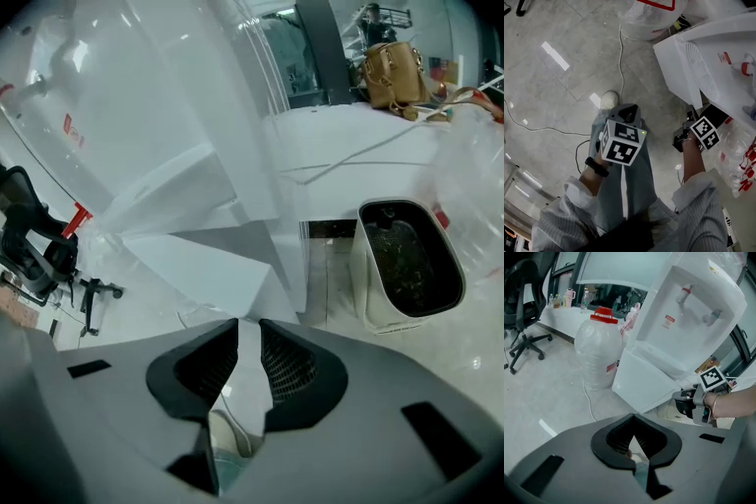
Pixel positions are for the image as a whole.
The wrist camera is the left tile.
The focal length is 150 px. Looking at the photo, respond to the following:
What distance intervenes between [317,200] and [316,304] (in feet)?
1.021

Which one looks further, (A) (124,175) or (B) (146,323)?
(B) (146,323)

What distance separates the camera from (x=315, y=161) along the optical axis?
310 millimetres

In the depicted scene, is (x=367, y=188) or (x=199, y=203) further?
(x=367, y=188)

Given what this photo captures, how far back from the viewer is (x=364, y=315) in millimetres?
256

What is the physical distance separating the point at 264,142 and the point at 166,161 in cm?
9.2

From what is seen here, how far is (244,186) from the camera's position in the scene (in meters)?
0.089

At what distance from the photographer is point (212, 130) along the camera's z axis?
2.42 inches

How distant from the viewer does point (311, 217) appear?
0.456 meters

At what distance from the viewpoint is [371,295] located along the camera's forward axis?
0.230 m

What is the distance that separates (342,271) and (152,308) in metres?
0.831

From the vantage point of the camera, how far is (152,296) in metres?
0.675

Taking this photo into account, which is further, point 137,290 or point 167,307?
point 167,307

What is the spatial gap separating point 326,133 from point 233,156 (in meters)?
0.319

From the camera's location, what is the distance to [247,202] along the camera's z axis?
99 mm

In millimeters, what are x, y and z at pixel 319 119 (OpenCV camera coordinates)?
(141, -274, 230)

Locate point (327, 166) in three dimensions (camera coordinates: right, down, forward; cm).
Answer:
(18.5, -20.8, 31.1)
